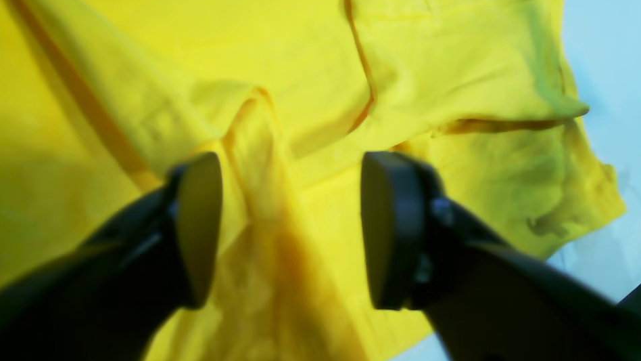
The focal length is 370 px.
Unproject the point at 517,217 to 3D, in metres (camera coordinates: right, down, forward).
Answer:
(0.152, 0.029, 0.293)

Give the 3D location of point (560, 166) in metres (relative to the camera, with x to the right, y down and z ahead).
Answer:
(0.205, -0.012, 0.327)

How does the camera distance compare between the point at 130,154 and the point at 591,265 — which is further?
the point at 591,265

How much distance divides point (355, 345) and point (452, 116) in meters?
0.15

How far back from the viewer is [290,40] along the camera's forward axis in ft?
0.68

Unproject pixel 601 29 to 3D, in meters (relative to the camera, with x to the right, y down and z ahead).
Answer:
(0.285, -0.153, 0.395)

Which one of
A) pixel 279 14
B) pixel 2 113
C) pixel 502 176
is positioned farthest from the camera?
pixel 502 176

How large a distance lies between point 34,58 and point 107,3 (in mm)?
41

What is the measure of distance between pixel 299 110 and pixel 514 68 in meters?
0.17

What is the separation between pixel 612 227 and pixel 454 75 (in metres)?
0.28

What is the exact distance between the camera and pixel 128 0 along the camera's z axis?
0.17 meters

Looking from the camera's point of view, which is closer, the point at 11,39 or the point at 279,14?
the point at 11,39

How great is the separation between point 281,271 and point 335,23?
14.6 centimetres

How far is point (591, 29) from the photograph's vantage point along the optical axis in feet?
1.26

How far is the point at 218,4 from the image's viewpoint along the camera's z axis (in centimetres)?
18.9

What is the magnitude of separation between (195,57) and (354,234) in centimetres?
12.7

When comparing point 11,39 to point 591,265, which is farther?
point 591,265

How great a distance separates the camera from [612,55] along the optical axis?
0.40 meters

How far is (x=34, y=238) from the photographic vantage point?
0.14 metres

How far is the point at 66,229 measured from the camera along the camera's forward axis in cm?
14.6

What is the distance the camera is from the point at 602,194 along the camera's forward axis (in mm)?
354

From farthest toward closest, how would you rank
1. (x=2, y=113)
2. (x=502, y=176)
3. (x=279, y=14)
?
(x=502, y=176) → (x=279, y=14) → (x=2, y=113)

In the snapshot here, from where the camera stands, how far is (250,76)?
0.19 m
